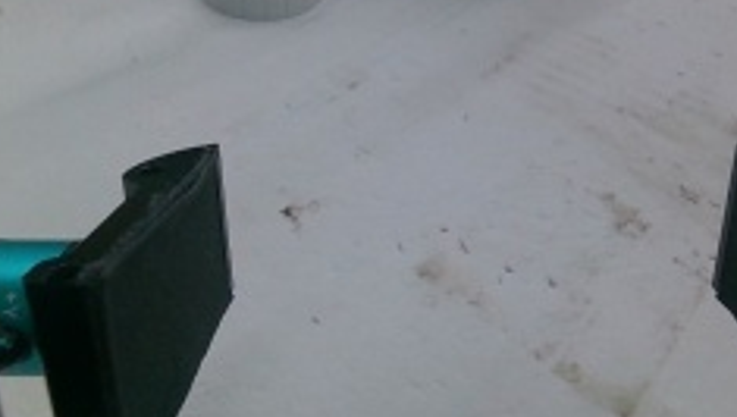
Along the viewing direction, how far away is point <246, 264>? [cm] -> 21.7 cm
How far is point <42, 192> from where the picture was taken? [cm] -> 23.4 cm
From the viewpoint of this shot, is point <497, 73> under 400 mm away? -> yes
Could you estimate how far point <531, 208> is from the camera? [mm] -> 239 mm
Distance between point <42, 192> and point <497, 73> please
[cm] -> 18.6 cm
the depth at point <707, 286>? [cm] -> 21.7 cm
